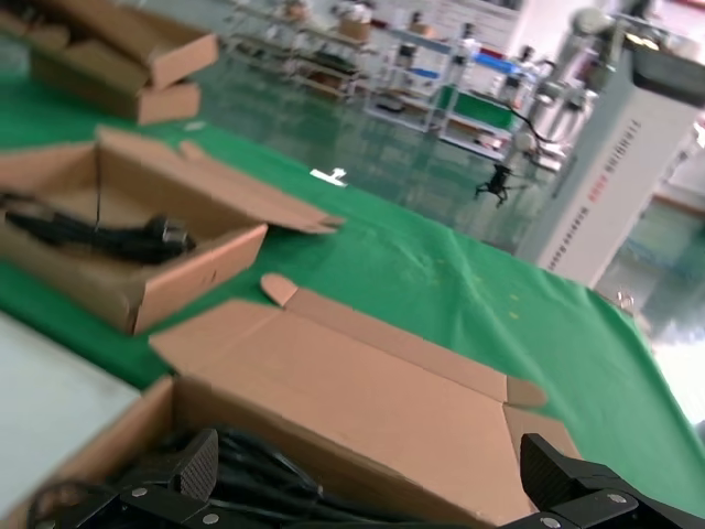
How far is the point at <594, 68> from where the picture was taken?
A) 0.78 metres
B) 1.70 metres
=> B
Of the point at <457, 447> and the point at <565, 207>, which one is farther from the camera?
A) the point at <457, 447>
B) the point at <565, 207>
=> B
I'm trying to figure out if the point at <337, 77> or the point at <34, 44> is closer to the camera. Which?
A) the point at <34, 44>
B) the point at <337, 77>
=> A
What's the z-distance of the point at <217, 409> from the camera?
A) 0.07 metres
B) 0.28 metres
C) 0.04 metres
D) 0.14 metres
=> B
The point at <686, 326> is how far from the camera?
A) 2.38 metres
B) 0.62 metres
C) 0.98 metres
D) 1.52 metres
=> A
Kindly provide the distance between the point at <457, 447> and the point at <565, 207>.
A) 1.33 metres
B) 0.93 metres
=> A
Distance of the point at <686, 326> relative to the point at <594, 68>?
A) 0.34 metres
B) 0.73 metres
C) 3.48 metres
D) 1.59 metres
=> D
